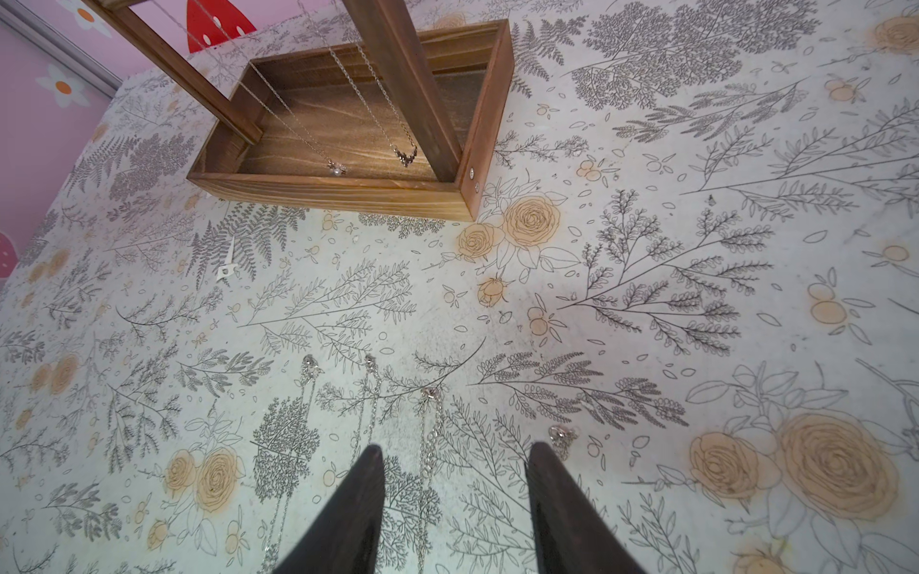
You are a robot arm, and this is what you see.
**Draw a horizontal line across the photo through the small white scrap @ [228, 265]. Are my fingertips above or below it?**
below

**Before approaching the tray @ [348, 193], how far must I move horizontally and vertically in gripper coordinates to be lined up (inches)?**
left: 3.2, up: 1.4

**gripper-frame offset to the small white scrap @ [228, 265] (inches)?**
left: 8.3, down: 1.1, forward: 8.1

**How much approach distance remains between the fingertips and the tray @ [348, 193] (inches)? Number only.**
7.1

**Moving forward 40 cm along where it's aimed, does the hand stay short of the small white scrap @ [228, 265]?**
no

